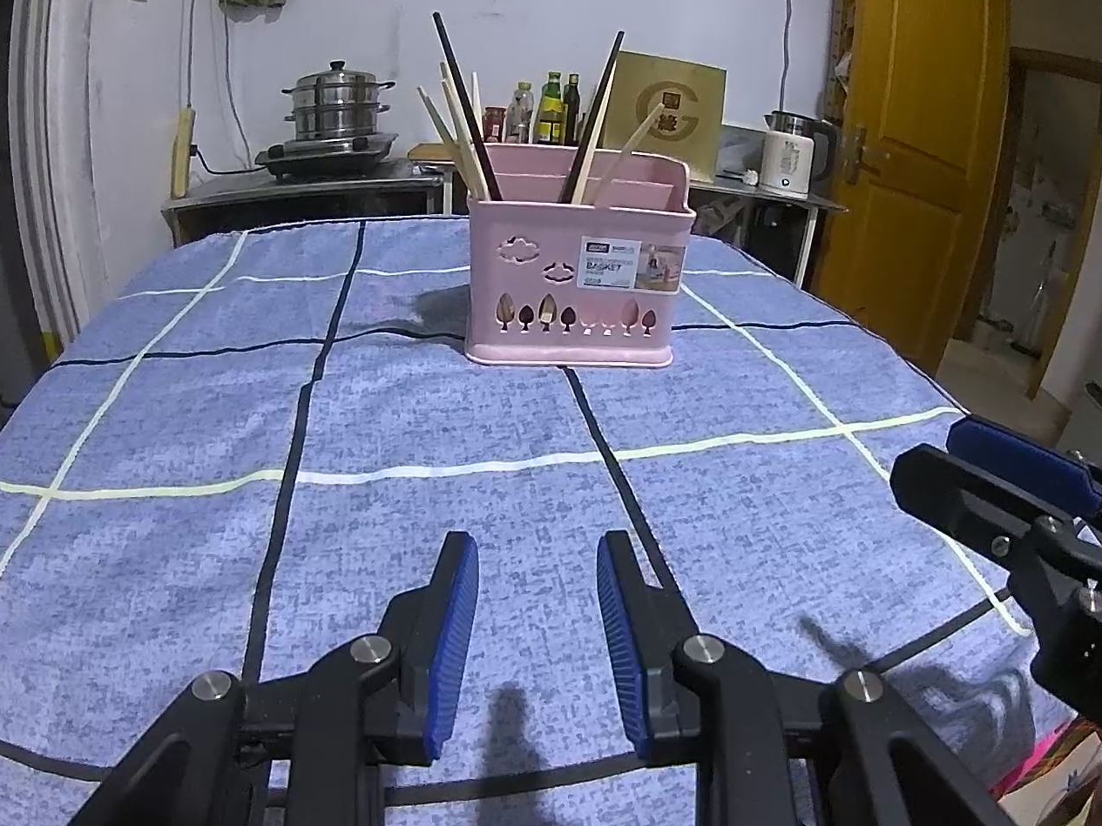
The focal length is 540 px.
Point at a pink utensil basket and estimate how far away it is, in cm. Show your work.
Pixel: (570, 285)
Opposite edges: (471, 253), (683, 260)
Span in pixels = sqrt((683 - 471)**2 + (260 - 253)**2) = 212 px
Physical span ~ 13.8 cm
Depth = focal length * physical span / span in pixels = 540 * 13.8 / 212 = 35.2 cm
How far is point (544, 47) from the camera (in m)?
1.39
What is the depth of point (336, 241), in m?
0.57
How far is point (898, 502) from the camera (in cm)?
11.9
